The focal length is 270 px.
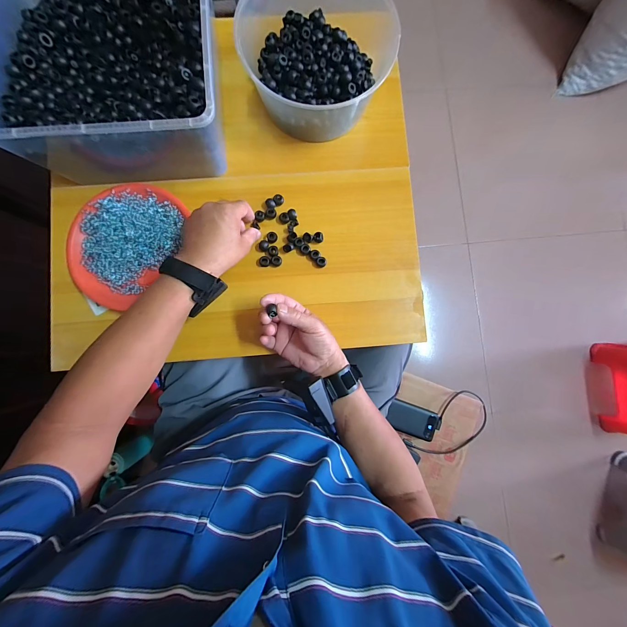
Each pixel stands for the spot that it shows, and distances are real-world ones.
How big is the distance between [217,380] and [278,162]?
0.400 meters

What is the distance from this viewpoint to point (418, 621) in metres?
0.183

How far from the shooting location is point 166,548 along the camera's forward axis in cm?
19.6

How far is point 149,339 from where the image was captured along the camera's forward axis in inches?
12.89

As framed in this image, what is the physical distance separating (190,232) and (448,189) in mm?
910

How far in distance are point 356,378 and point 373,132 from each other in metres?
0.423

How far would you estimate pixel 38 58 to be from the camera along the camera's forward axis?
1.246 ft

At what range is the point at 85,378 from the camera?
294 millimetres

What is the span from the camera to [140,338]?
0.320 meters

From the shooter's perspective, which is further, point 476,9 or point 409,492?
point 476,9

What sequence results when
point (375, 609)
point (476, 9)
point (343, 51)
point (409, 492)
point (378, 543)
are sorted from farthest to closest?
point (476, 9)
point (343, 51)
point (409, 492)
point (378, 543)
point (375, 609)

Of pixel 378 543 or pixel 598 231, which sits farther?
pixel 598 231

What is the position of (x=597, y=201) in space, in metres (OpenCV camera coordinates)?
(1.011, -0.397, 0.975)

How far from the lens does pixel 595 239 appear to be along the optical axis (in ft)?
3.084

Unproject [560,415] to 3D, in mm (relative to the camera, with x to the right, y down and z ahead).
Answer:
(850, 349, 944)

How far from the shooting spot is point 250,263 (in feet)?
1.468

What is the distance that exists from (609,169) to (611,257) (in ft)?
1.064

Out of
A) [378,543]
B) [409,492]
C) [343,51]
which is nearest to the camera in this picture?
[378,543]

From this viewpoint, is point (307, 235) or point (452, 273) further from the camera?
point (452, 273)

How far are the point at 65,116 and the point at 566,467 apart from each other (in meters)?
1.515

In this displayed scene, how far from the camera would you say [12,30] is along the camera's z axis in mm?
371

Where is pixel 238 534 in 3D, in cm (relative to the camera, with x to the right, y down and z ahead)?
(-6.0, 17.6, 21.9)

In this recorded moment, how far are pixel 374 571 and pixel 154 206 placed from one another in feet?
1.698
